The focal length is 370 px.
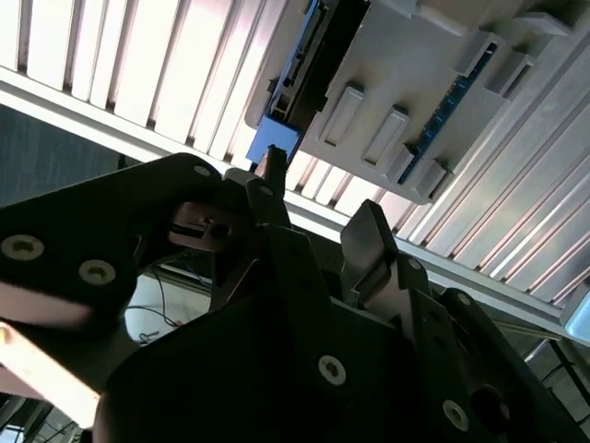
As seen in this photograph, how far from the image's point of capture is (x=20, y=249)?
62mm

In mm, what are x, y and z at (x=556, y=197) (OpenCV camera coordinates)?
(276, -24, 380)

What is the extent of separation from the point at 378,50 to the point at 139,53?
207 mm

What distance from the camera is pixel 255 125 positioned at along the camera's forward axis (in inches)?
13.44

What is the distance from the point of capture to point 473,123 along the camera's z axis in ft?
1.105

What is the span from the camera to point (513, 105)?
0.333m

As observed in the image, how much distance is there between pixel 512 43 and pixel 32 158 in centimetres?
147.7

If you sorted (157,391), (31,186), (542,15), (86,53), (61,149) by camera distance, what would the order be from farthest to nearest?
1. (31,186)
2. (61,149)
3. (86,53)
4. (542,15)
5. (157,391)

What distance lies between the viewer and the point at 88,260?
0.219ft

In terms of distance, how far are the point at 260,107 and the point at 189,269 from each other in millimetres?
1047

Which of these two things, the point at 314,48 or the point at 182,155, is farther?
the point at 314,48

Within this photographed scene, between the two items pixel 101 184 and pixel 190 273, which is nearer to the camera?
pixel 101 184

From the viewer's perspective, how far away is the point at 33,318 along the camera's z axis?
61 millimetres

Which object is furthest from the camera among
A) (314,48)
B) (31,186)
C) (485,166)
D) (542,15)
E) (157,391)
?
(31,186)

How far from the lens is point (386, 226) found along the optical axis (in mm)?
142

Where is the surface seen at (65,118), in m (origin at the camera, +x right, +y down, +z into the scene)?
(-0.219, -0.097, 0.348)

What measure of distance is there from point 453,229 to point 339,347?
0.374m

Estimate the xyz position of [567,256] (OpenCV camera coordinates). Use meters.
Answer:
(0.316, 0.042, 0.418)

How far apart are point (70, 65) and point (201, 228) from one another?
12.43 inches

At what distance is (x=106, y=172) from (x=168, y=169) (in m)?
1.353

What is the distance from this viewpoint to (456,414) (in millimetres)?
68

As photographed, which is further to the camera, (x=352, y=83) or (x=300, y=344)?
(x=352, y=83)

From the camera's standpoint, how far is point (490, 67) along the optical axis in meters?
0.309
